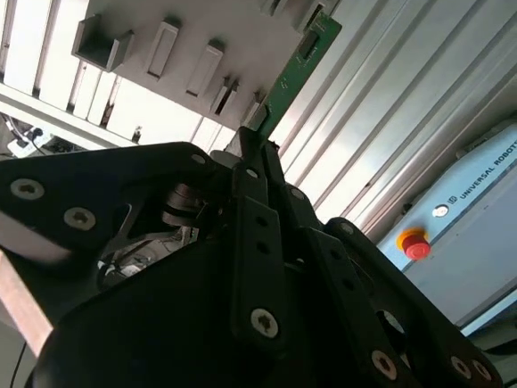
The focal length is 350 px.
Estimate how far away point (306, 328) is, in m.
0.08
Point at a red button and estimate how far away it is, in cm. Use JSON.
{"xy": [414, 245], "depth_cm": 40.6}
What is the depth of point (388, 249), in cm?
43.3
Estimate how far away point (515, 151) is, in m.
0.36
